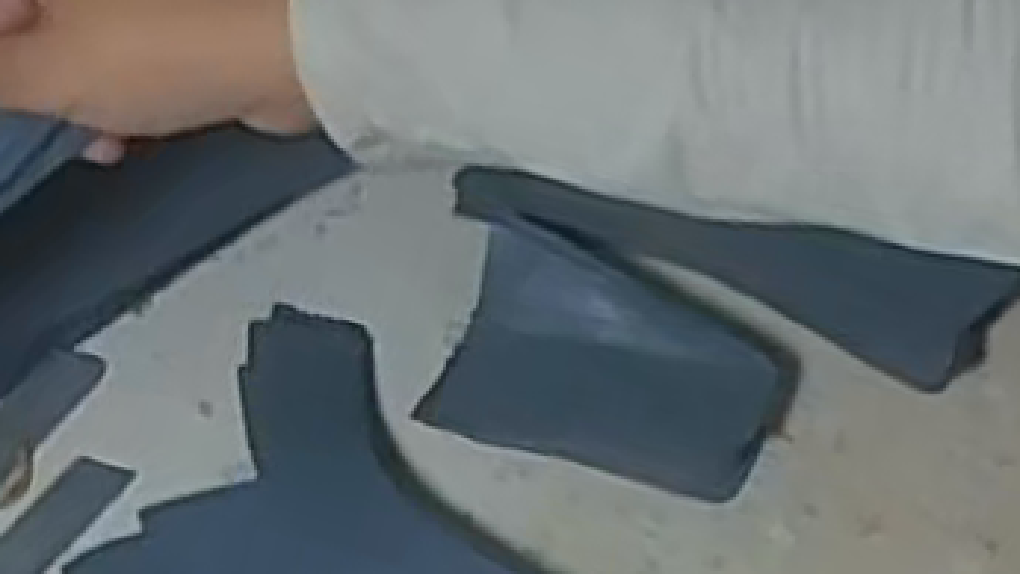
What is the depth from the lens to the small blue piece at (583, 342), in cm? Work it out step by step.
Opposite edges: (468, 319), (781, 422)
Actual span across the line of sight ~ 9.8 cm
Span in the image = sqrt((781 - 468)**2 + (422 - 319)**2) = 330 px
Focal length ~ 1820 px
Distance = focal length * actual span / span in the image = 1820 * 9.8 / 330 = 54.0 cm
